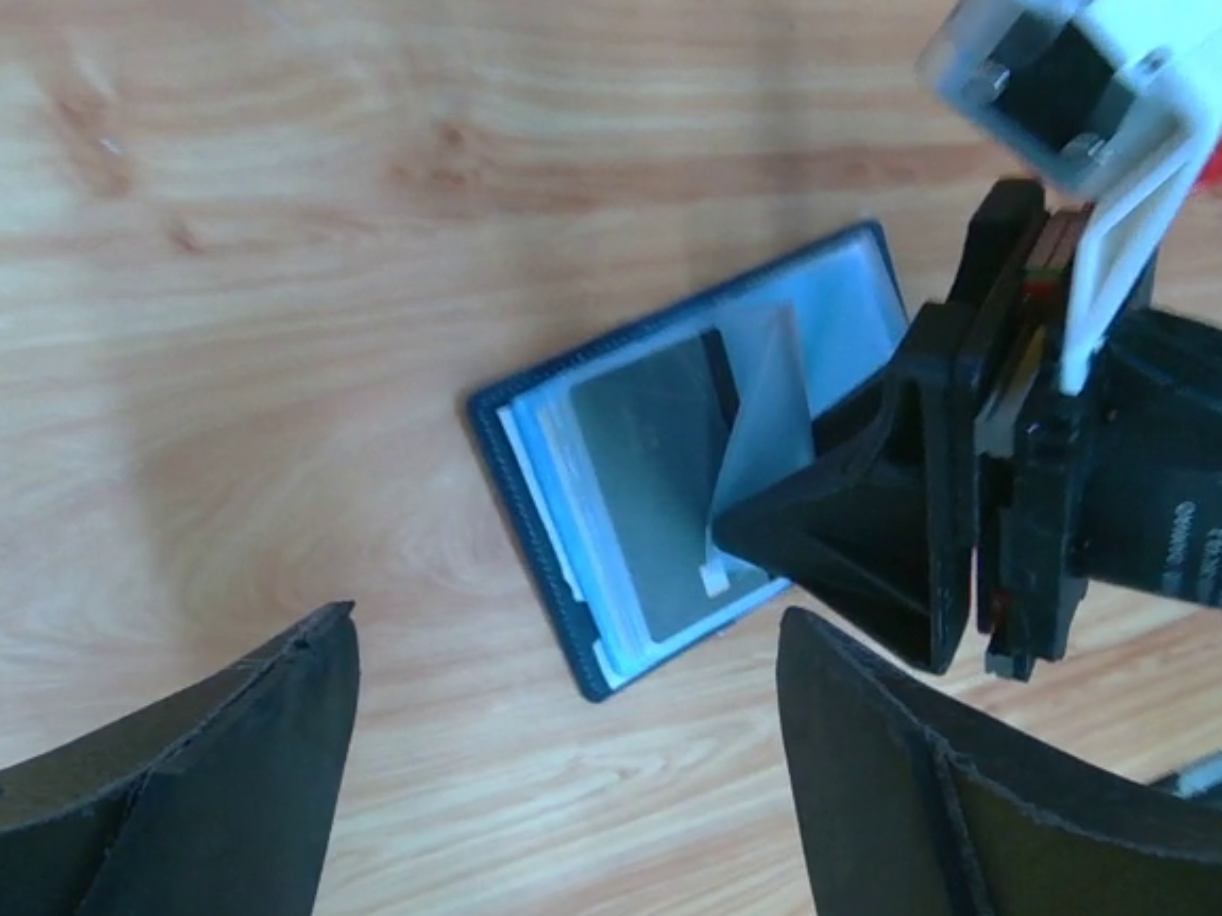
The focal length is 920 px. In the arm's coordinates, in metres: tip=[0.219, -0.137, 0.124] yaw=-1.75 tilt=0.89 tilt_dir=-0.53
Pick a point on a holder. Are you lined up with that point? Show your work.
Holder: pixel (645, 496)
Going straight down, the gripper lands at: (397, 545)
Offset right in the image ≈ 0.073 m
Offset up in the image ≈ 0.014 m
Image right, in the arm's axes = (cos(yaw), sin(yaw)) = (cos(-1.75), sin(-1.75)) = (-0.178, -0.984)
Image up, in the arm's axes = (-sin(yaw), cos(yaw)) = (0.984, -0.178)
Move = offset right · image right + offset up · image up = 0.073 · (-0.178, -0.984) + 0.014 · (0.984, -0.178) = (0.001, -0.074) m
Target = tip + move = (0.219, -0.137) + (0.001, -0.074) = (0.220, -0.211) m
Distance to move = √(0.001² + (-0.074)²) = 0.074 m
Lined up (within 0.02 m)? 0.074 ≥ 0.02, so no
